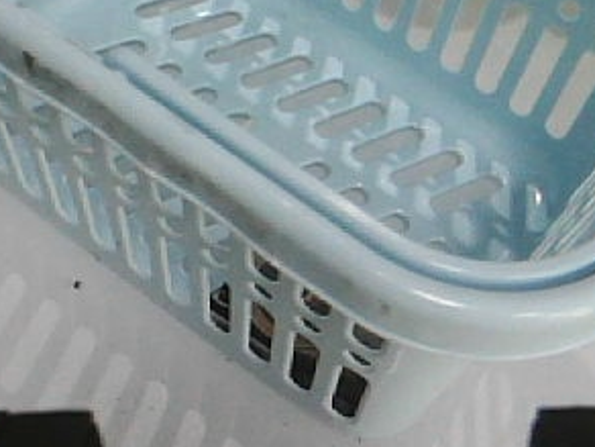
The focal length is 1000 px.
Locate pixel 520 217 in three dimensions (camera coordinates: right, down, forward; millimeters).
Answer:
(101, -3, 456)

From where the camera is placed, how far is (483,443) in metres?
0.41

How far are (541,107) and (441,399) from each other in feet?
0.45

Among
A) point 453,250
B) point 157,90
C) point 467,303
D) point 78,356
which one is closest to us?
point 467,303

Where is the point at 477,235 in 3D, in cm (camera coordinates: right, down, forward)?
(8.0, 0.5, 44.8)

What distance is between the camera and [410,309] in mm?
226

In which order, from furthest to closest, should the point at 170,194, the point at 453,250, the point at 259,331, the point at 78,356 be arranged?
the point at 453,250 → the point at 78,356 → the point at 259,331 → the point at 170,194

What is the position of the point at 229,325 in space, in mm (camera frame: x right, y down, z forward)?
(-26, 38, 378)

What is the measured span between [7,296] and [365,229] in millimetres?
230

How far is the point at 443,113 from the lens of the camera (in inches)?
18.79

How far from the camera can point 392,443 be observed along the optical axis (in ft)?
1.32

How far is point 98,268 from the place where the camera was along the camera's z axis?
425 mm

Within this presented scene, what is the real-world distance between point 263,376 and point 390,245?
0.596 ft

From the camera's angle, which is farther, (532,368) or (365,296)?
(532,368)

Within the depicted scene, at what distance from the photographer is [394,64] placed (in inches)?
18.99

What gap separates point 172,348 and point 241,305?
0.08 metres

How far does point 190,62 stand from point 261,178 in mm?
255

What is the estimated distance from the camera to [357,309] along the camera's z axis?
0.23 m

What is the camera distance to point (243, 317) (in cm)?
35.4

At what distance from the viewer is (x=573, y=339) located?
23.7 cm

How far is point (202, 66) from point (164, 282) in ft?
0.45

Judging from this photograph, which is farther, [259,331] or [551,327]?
[259,331]

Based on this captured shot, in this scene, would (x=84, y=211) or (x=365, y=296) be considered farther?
(x=84, y=211)
